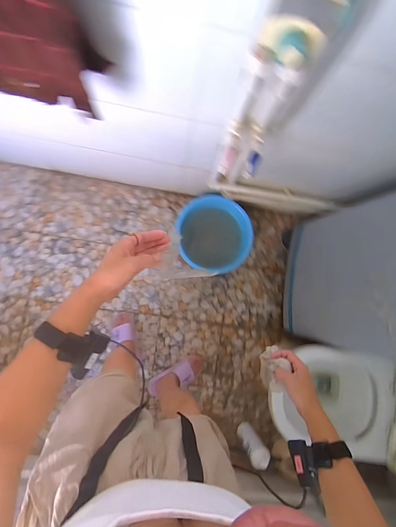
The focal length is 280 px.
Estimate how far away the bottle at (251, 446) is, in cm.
127.3
